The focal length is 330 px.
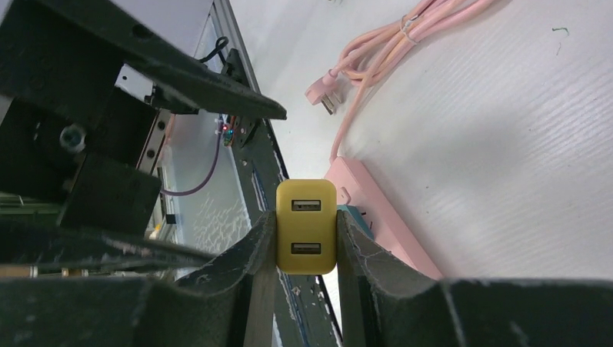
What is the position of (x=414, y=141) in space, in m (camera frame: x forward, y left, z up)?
(0.291, -0.095, 0.028)

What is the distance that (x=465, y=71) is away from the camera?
0.256 meters

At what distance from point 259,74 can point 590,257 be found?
48.1 cm

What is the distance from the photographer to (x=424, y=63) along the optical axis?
11.31 inches

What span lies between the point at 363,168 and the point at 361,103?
72 mm

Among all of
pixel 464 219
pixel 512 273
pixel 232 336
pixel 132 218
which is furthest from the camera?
pixel 464 219

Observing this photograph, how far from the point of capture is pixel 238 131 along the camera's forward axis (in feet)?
1.907

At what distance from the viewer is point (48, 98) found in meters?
0.155

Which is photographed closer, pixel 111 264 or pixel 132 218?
pixel 111 264

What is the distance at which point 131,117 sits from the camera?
20.7 cm

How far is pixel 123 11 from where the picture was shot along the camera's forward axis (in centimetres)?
16.2

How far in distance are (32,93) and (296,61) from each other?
344 millimetres

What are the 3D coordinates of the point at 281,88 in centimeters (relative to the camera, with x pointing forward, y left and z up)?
(48.5, 3.5, 12.4)

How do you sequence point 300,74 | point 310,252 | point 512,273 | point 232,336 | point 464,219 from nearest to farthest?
1. point 232,336
2. point 310,252
3. point 512,273
4. point 464,219
5. point 300,74

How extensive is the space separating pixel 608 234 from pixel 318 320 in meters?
0.286

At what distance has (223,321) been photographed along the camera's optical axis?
0.169ft

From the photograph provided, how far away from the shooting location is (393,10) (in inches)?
12.61

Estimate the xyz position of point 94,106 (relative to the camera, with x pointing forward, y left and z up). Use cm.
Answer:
(17.2, 10.9, 3.5)

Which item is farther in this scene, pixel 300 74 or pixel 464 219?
pixel 300 74

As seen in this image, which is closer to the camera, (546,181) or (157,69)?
(157,69)

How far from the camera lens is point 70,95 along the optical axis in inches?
6.41

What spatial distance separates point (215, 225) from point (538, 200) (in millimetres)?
560

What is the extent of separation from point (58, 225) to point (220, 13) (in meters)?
0.665
